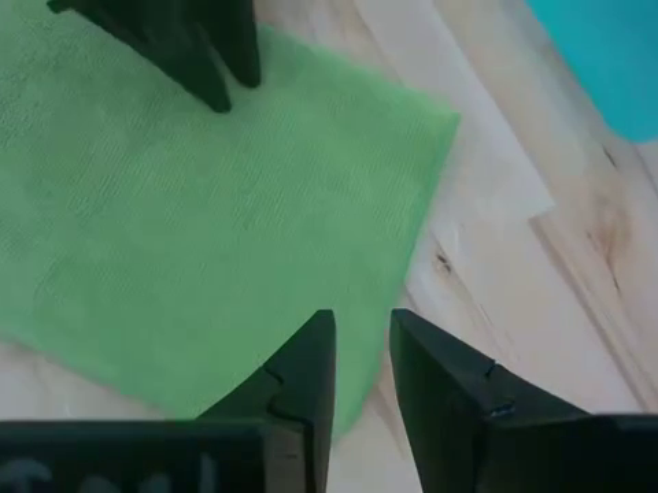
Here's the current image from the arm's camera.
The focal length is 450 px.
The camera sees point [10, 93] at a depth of 21.6 centimetres.
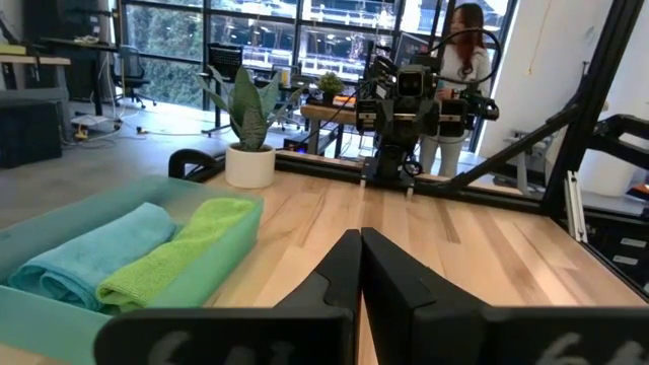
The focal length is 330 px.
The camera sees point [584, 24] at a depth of 344.1 centimetres.
